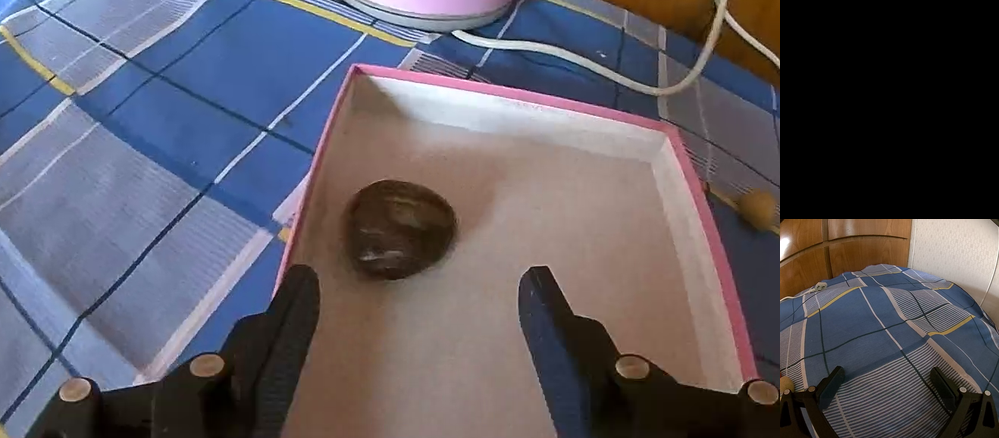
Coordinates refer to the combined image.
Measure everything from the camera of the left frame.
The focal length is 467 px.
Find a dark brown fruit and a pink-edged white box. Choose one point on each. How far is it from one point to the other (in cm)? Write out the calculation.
Dark brown fruit: pixel (403, 239), depth ≈ 17.3 cm
Pink-edged white box: pixel (709, 224), depth ≈ 19.2 cm
Gap across the image ≈ 14.7 cm
Depth gap = 19.2 - 17.3 = 1.9 cm
Distance = √(gap across the image² + depth gap²) = √(14.7² + 1.9²) = 14.8 cm
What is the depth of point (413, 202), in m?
0.183
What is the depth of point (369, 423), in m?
0.141
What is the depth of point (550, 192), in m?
0.229
